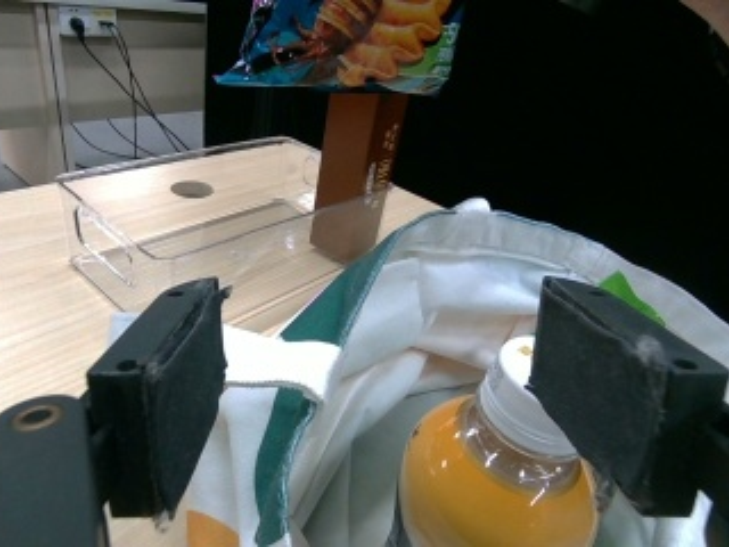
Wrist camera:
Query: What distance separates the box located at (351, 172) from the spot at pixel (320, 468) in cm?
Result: ~26.5 centimeters
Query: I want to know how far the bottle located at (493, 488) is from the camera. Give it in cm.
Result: ~14.0 centimeters
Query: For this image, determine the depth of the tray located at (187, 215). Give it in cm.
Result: ~50.4 centimeters
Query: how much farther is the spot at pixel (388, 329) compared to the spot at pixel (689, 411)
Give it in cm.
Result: ~23.1 centimeters
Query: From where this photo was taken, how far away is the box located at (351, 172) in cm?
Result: ~44.1 centimeters
